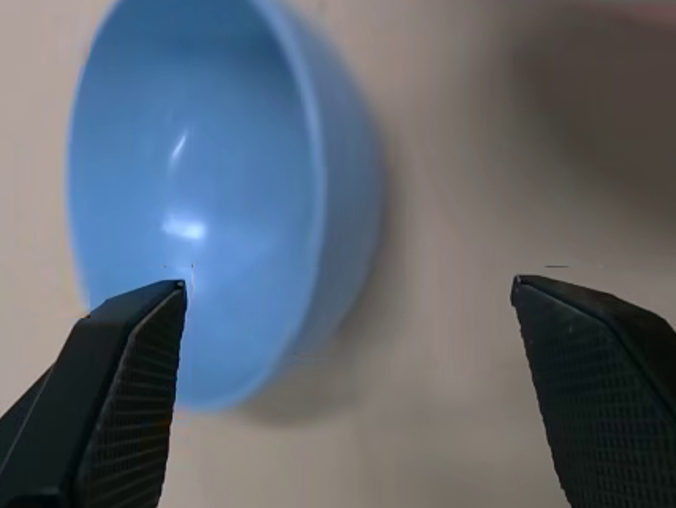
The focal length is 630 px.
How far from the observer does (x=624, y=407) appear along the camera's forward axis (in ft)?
0.245

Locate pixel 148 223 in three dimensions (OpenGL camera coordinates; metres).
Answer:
(-0.080, 0.013, -0.258)

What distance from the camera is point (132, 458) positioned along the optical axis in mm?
71

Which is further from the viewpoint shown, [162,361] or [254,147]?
[254,147]

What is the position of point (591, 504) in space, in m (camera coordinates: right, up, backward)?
(0.032, -0.032, -0.083)

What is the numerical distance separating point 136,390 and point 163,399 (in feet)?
0.040

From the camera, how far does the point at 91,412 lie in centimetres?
6.3

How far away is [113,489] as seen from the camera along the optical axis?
65 millimetres

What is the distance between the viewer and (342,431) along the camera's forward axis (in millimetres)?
237

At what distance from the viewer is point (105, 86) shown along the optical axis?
25.0 cm

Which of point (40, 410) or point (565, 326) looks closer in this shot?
point (40, 410)

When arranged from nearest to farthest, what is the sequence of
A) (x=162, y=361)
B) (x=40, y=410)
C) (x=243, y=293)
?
(x=40, y=410) → (x=162, y=361) → (x=243, y=293)

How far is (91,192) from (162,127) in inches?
1.61

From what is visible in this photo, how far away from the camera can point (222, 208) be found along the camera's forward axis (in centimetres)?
25.8

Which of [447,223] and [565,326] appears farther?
[447,223]

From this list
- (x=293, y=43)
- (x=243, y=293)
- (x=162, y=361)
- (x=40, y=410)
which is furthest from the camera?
(x=243, y=293)

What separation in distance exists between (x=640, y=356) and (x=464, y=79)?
0.128 meters

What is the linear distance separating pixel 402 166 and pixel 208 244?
0.096 metres

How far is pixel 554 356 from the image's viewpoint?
9.3cm

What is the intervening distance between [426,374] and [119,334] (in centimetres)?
14.5

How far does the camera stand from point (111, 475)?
6.5 cm

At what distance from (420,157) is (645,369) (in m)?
0.134

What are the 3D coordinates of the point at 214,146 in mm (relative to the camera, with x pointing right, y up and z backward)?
(-52, 46, -262)
